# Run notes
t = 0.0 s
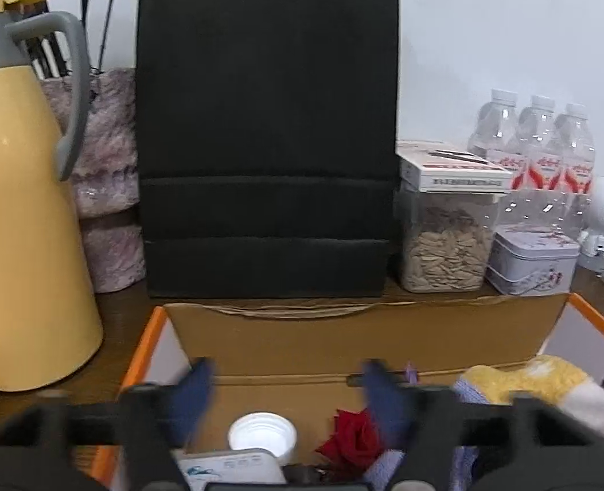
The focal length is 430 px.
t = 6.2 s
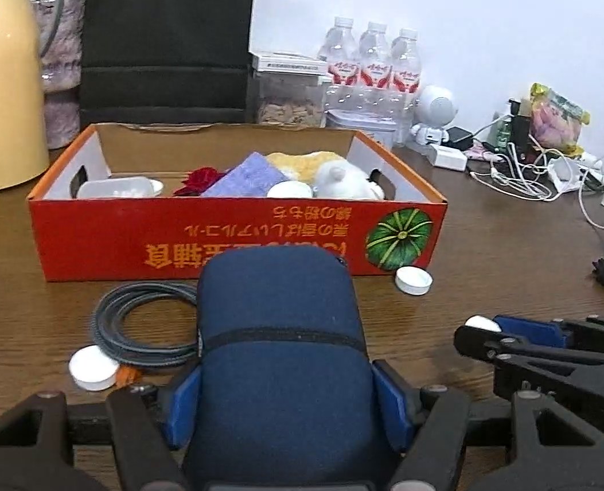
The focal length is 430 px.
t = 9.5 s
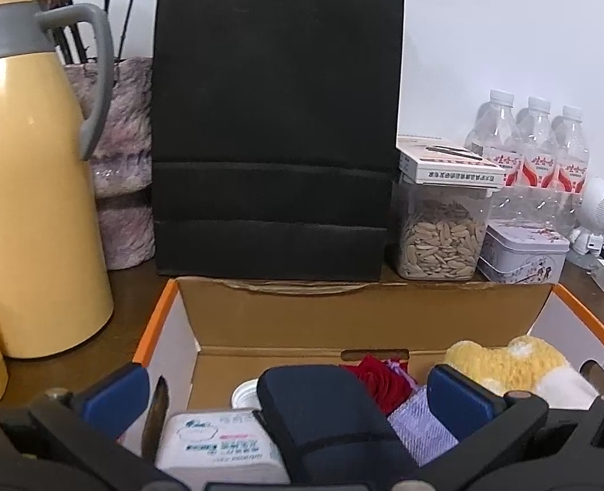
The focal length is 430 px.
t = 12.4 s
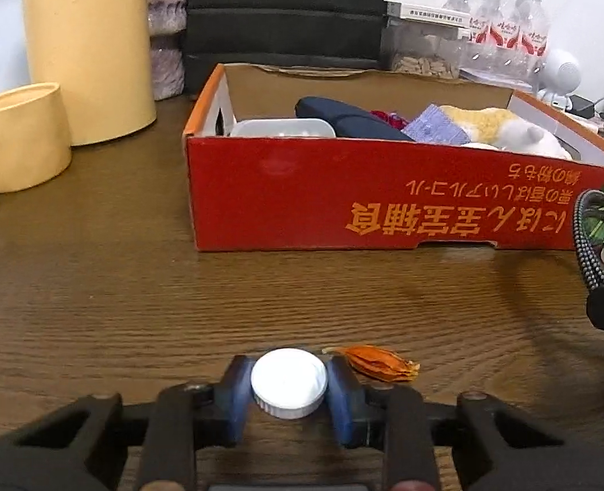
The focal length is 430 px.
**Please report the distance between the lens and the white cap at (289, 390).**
4.9 inches.

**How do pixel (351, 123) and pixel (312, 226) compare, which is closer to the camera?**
Pixel (312, 226).

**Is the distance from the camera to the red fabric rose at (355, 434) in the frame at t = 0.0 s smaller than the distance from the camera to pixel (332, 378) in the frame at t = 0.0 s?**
Yes.

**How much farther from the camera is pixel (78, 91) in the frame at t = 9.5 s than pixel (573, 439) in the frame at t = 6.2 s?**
11.7 inches.

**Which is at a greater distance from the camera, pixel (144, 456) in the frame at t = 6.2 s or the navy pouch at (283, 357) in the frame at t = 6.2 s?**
The navy pouch at (283, 357) in the frame at t = 6.2 s.

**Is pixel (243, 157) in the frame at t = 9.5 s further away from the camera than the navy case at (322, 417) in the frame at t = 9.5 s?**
Yes.

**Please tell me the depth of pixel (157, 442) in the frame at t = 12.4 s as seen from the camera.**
2.8 inches.

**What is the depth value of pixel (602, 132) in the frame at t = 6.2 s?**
35.9 inches.

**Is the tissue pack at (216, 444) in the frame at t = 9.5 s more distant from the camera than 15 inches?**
No.

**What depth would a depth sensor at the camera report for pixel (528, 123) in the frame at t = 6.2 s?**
31.3 inches.

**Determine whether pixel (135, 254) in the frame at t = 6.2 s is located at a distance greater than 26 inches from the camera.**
No.

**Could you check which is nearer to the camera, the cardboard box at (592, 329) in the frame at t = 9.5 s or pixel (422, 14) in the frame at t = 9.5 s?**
The cardboard box at (592, 329) in the frame at t = 9.5 s.

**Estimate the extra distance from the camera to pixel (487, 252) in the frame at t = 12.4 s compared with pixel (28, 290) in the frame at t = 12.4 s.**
2.1 inches.

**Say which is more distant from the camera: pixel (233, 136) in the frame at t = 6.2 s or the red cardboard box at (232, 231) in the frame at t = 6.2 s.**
Pixel (233, 136) in the frame at t = 6.2 s.

